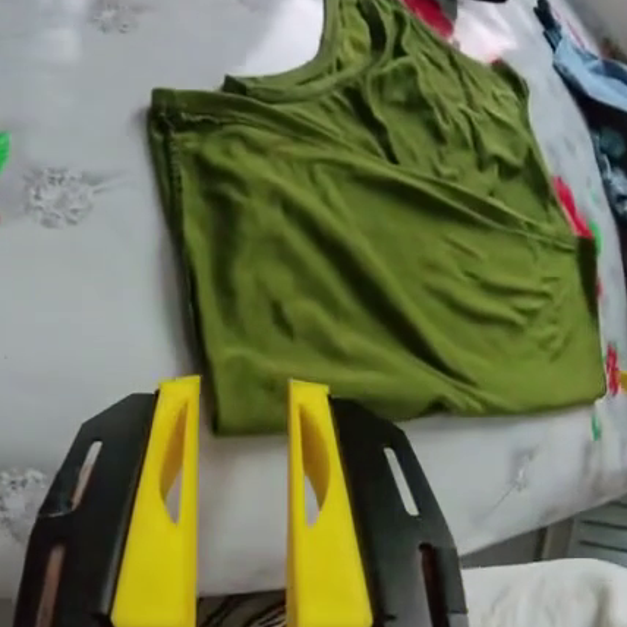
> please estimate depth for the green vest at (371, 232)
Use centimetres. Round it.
27 cm
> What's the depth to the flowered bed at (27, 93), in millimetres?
168 mm
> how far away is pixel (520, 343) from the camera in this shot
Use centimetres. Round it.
36 cm
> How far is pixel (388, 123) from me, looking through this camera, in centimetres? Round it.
31 cm
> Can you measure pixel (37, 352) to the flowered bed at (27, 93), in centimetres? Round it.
14 cm
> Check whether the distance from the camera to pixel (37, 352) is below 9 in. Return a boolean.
true
